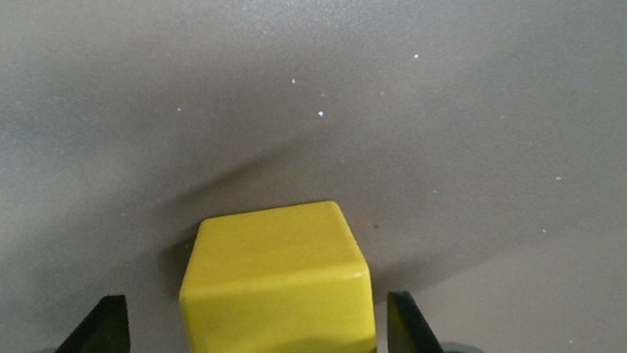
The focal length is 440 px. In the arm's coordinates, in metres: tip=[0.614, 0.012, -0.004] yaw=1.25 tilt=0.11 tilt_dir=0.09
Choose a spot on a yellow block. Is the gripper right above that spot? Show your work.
Yellow block: pixel (279, 306)
Spot straight below the gripper: (258, 302)
Offset right in the image ~ 0.007 m
Offset up in the image ~ 0.020 m
Image right, in the arm's axes = (cos(yaw), sin(yaw)) = (cos(1.25), sin(1.25)) = (0.315, 0.949)
Image up, in the arm's axes = (-sin(yaw), cos(yaw)) = (-0.949, 0.315)
Move = offset right * image right + offset up * image up = 0.007 * (0.315, 0.949) + 0.020 * (-0.949, 0.315) = (-0.017, 0.013) m
New position = tip + move = (0.614, 0.012) + (-0.017, 0.013) = (0.597, 0.025) m
Distance to move = sqrt((-0.017)**2 + 0.013**2) = 0.021 m
Lined up (within 0.02 m)? 0.021 >= 0.02, so no
